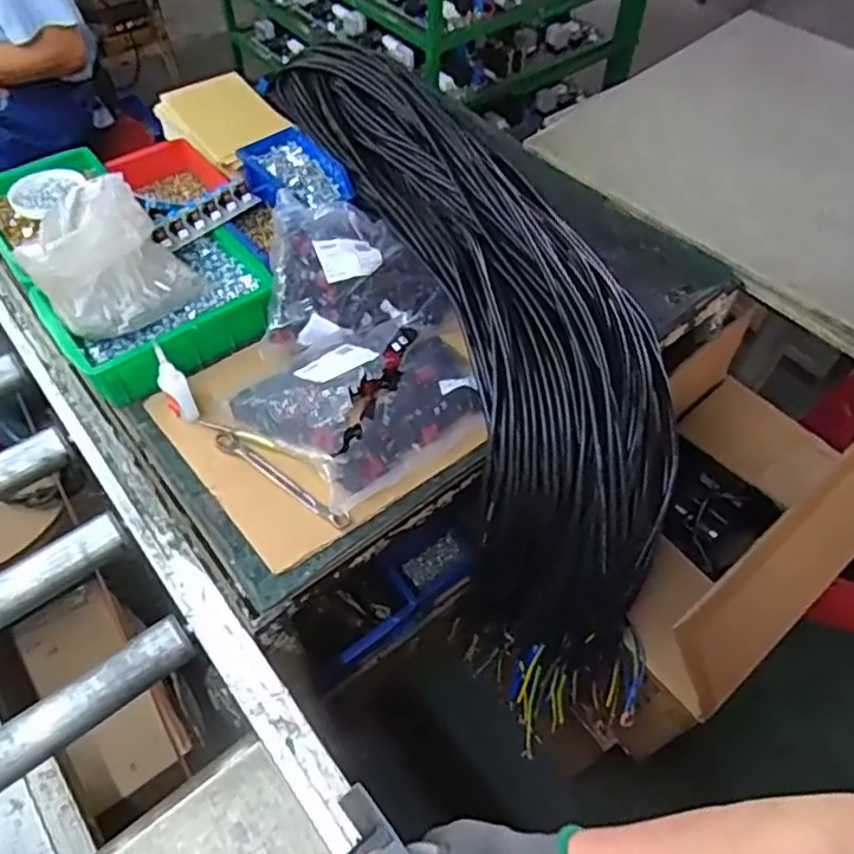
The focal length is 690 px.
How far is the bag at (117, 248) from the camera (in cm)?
79.2
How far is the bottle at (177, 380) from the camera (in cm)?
74.9
